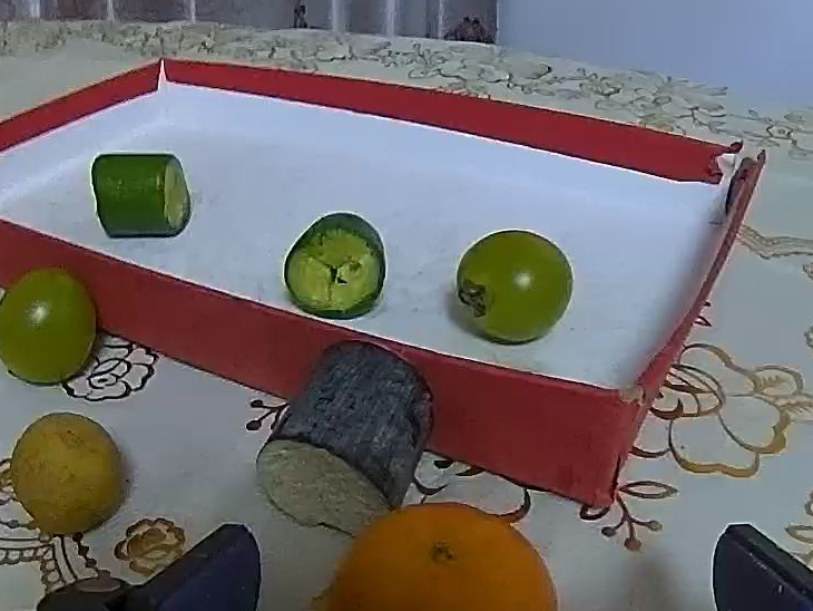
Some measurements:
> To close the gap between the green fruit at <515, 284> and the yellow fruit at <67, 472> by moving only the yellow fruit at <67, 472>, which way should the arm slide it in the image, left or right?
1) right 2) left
1
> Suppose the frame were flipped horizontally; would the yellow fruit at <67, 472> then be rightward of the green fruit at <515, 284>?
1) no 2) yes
2
